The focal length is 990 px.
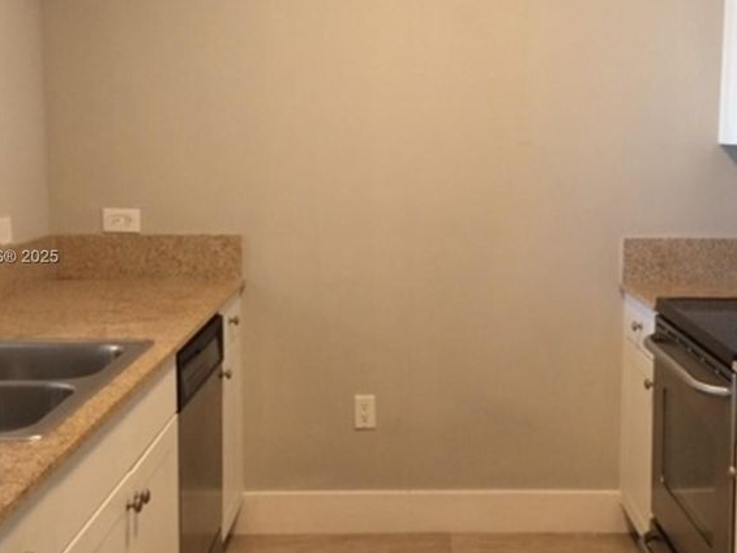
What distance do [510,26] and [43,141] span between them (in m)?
1.61

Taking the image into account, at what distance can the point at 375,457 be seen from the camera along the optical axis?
11.6 ft

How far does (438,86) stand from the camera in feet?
10.9

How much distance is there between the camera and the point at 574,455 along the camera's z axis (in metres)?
3.52

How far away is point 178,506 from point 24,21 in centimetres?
167

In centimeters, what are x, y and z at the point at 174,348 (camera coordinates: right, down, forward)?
(-45, 17, 236)

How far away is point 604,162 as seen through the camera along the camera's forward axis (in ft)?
11.0

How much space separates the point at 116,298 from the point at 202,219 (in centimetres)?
51

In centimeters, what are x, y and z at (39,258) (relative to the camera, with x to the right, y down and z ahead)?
(-107, -6, 331)

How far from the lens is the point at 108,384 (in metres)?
1.97

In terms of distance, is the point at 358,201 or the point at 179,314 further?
the point at 358,201

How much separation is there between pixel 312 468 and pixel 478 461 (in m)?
0.59

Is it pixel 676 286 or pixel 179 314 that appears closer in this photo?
pixel 179 314

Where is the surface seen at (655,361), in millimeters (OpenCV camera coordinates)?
(848, 253, 2873)

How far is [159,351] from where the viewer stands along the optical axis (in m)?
2.28

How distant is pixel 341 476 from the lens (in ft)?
11.7

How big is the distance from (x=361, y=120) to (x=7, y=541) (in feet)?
7.12

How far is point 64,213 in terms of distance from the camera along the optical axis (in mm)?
3427

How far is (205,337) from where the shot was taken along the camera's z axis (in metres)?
2.80

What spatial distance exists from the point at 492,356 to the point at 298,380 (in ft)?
2.27

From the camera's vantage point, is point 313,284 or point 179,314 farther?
point 313,284
